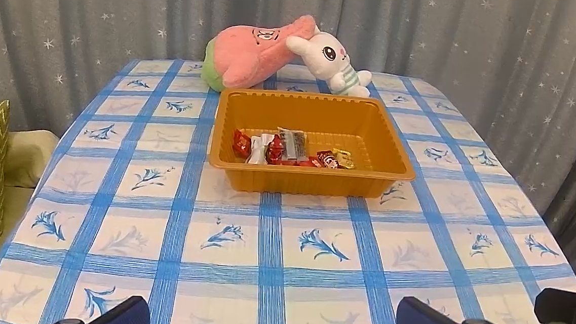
Determine the physical width of the yellow tray.
27.1 cm.
What distance is the white rabbit plush from the camera at?
66.1 cm.
I'd like the distance from the camera to the pink plush toy.
66.8 cm.
